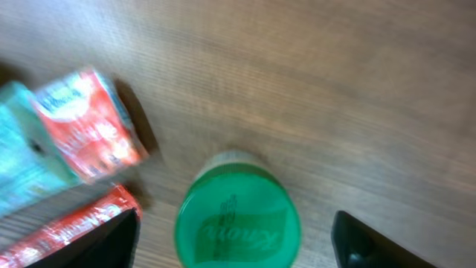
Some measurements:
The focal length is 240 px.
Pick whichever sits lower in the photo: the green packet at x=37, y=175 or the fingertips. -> the fingertips
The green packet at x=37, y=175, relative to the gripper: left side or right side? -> left
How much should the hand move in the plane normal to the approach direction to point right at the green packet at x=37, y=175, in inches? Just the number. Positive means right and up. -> -5.7, -1.1
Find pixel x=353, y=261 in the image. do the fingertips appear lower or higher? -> higher
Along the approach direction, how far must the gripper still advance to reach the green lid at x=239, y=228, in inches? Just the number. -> 0.6
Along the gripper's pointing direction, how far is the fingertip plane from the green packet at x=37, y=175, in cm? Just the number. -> 7.2
